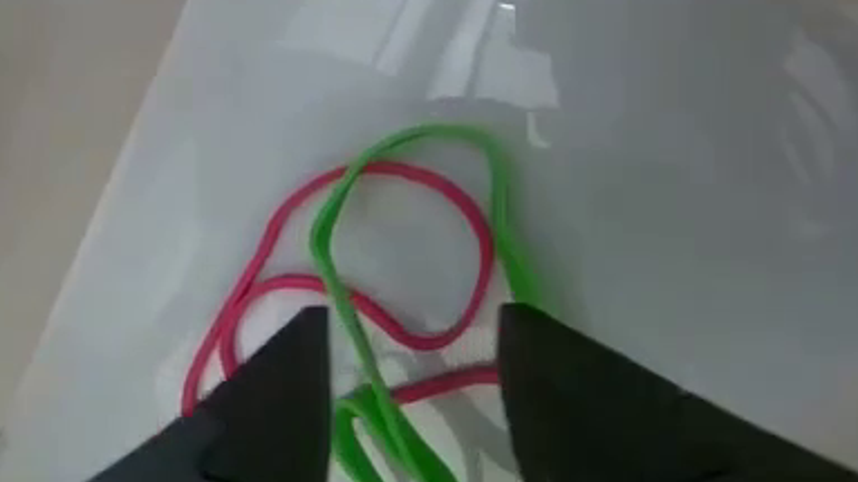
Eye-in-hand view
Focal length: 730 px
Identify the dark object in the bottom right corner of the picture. It is one of the gripper's black fingers.
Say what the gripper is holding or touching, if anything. Nothing clearly gripped; thin cords lie between its fingers
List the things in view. Green cord, red cord, shiny pale grey surface, black gripper fingers
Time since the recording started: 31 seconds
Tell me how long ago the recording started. The recording started 31 seconds ago.
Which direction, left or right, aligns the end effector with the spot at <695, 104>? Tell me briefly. Right.
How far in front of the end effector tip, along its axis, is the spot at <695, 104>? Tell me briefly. Roughly 0.012 m ahead of the tips.
